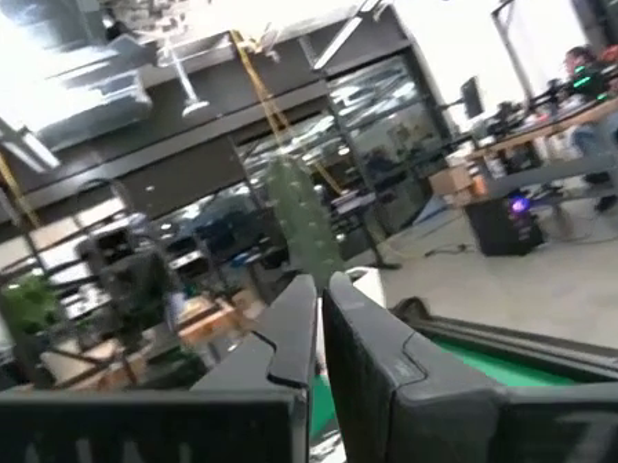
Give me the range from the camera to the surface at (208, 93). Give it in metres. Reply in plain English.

From the viewpoint of this photo, the surface at (208, 93) is 4.047 metres away.

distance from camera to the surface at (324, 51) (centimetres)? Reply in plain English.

The z-distance from the camera to the surface at (324, 51) is 419.3 centimetres.

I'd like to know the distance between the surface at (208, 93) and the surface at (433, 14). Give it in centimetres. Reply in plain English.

Going straight from the surface at (208, 93) to the surface at (433, 14) covers 223.6 centimetres.

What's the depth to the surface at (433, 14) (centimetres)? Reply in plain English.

In camera coordinates, the surface at (433, 14) has a depth of 425.0 centimetres.

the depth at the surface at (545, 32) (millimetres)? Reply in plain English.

From the lens, the surface at (545, 32) is about 3529 millimetres away.

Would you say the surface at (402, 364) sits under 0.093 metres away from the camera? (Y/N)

Y

